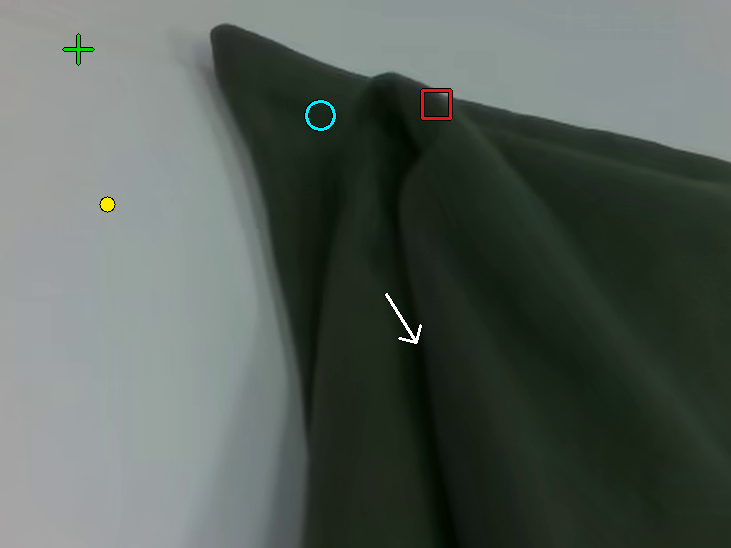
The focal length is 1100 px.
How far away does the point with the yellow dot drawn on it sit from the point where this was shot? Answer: 252 mm
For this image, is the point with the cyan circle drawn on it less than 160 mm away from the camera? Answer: no
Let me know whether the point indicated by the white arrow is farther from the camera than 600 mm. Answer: no
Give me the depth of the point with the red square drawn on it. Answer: 320 mm
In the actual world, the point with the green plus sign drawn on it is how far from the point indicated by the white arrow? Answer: 115 mm
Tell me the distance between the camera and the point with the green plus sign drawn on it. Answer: 284 mm
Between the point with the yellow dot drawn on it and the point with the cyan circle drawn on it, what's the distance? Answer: 78 mm
